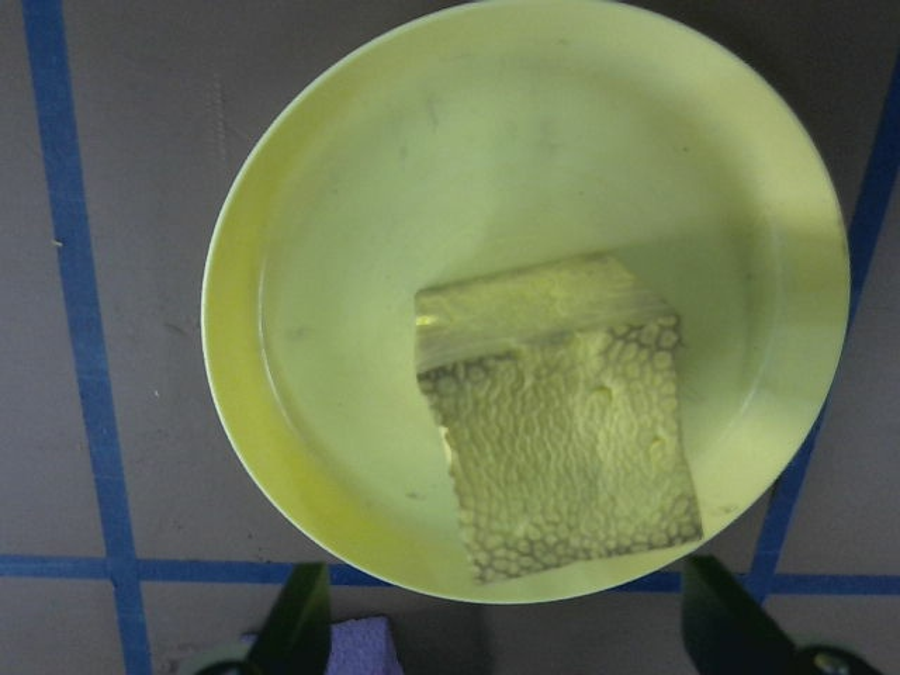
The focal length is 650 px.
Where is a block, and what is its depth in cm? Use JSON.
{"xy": [561, 438], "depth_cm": 15.3}
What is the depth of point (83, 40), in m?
0.17
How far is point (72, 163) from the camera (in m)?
0.18
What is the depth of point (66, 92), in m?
0.17
